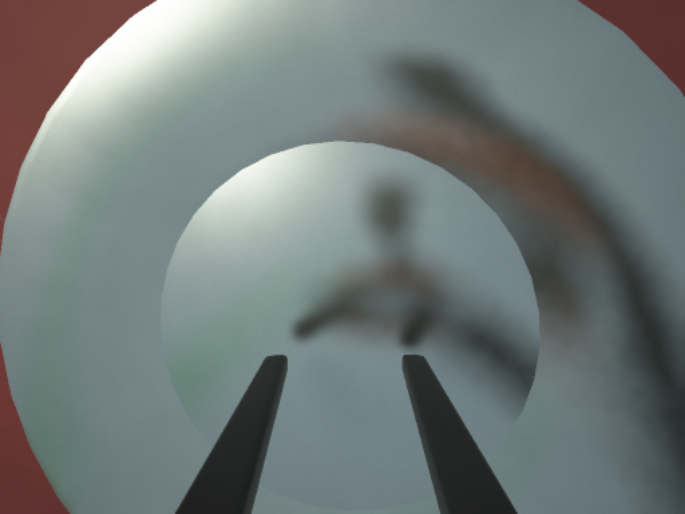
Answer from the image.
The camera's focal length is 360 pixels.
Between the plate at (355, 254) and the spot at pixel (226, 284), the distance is 0.047 m.
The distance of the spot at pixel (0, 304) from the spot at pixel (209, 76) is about 0.105 m.
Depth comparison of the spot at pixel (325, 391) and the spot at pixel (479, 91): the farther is the spot at pixel (325, 391).
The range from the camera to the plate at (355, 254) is 0.123 m.
